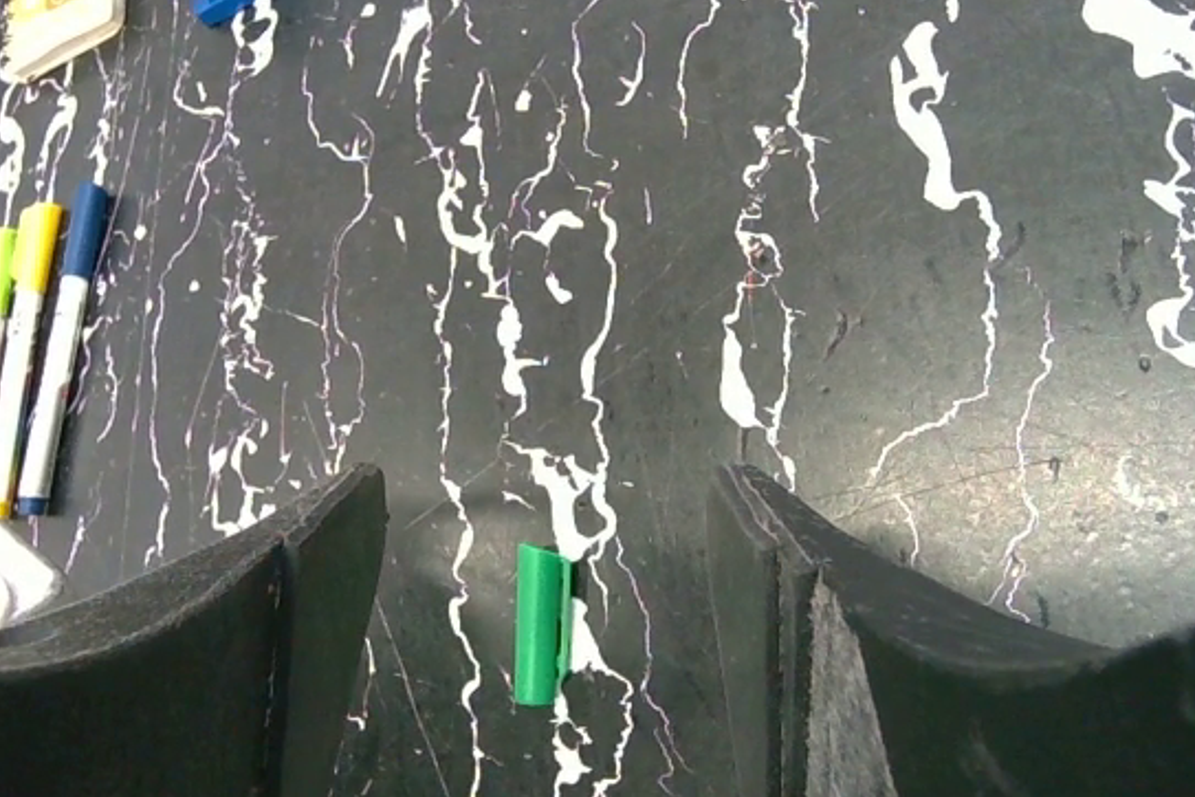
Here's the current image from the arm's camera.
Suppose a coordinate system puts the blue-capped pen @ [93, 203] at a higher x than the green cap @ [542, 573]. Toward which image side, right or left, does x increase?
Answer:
left
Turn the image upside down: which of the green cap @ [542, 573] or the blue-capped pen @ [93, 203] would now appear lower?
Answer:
the blue-capped pen
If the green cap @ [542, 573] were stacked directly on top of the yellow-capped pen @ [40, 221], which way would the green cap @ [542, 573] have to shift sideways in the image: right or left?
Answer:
left
